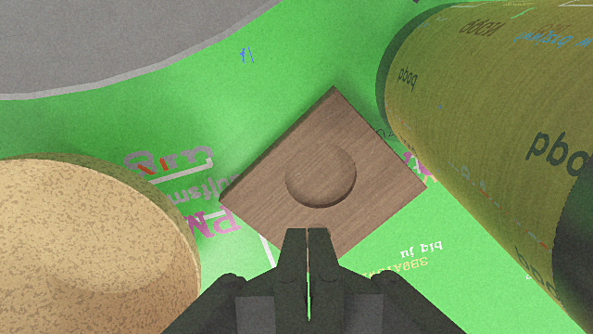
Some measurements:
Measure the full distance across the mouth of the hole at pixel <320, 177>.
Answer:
0.034 m
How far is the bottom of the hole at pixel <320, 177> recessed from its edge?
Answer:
0.004 m
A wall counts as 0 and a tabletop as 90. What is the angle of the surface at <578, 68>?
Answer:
0 degrees
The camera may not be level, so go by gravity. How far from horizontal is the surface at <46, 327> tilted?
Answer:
63 degrees
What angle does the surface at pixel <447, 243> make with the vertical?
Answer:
90 degrees
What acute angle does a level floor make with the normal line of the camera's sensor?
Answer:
66 degrees
